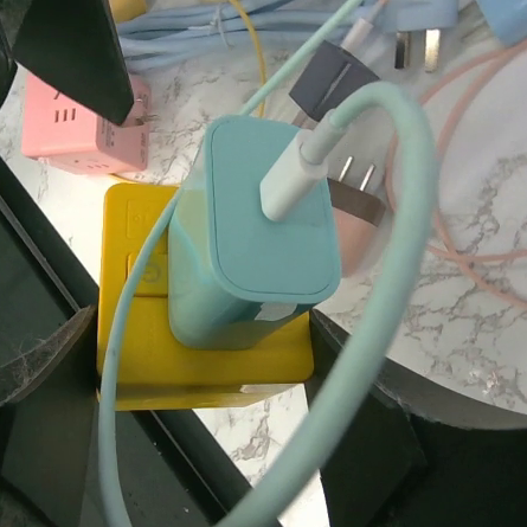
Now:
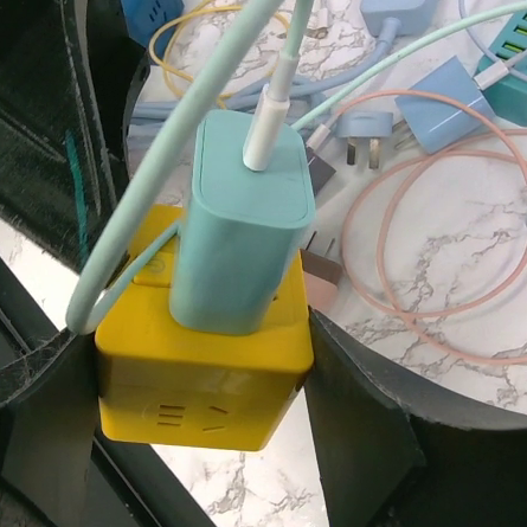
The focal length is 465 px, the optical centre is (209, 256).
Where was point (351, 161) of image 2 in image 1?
[400, 64]
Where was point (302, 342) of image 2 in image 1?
moved
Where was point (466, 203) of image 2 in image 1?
out of view
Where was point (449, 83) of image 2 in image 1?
out of view
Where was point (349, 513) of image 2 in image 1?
on the gripper
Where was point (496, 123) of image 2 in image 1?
out of view
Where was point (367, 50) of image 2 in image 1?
out of view
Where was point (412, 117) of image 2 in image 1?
out of view
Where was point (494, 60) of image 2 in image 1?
out of view
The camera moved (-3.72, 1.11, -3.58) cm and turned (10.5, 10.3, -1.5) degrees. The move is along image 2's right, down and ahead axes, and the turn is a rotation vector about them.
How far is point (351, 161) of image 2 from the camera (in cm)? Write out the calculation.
Same point in image 1: (400, 64)
Lens distortion: small
Corrected for the turn = (400, 64) rotated by (-10.5, -10.3, 1.5) degrees = (304, 169)
Shift in x = 304 - 351 = -47 px
Pixels from centre = 304 - 209 = 95 px
Depth = (focal length × move right - pixels from centre × move ahead) / shift = (465 × (-3.72) - 95 × (-3.58)) / (-47) = (-1729.8 - (-340.1)) / (-47) = -1389.7 / (-47) = 29.6 cm
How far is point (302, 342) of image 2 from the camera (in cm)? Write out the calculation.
Same point in image 1: it moved, so can't triangulate
Estimated depth ≈ 12.6 cm
